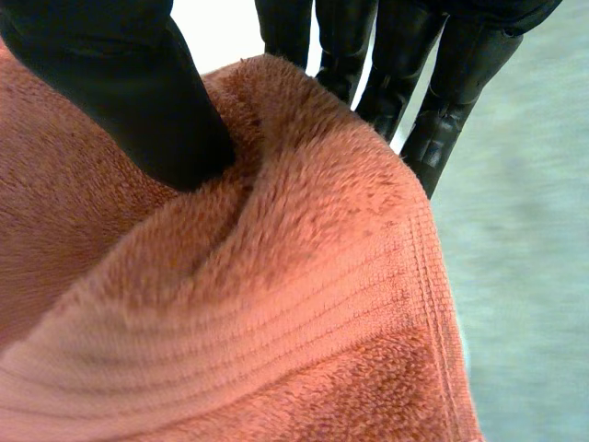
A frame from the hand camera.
[request] Measure how far the point at (x=502, y=224) and the point at (x=462, y=302) are from each other.
(A) 0.227 metres (B) 0.107 metres (C) 0.155 metres (D) 0.331 metres
[reply] C
[request] Distance from camera to the point at (x=462, y=302): does it exceed 0.99 metres?
(A) Yes (B) No
[reply] B
[request] From this vantage point, how far off is the point at (x=502, y=224)?
(A) 0.851 metres (B) 0.562 metres
[reply] B
[request] Quick check: how far is the point at (x=478, y=410) from the point at (x=535, y=149)?
(A) 0.462 metres (B) 2.228 metres (C) 1.015 metres
[reply] A
[request] What is the depth value of the point at (x=478, y=410)?
(A) 1.621 metres (B) 1.022 metres (C) 2.570 metres (D) 0.645 metres
[reply] D
[request] Kindly provide the distance between the point at (x=577, y=224) and the point at (x=485, y=157).
(A) 0.245 metres (B) 0.393 metres (C) 0.629 metres (D) 0.153 metres
[reply] D
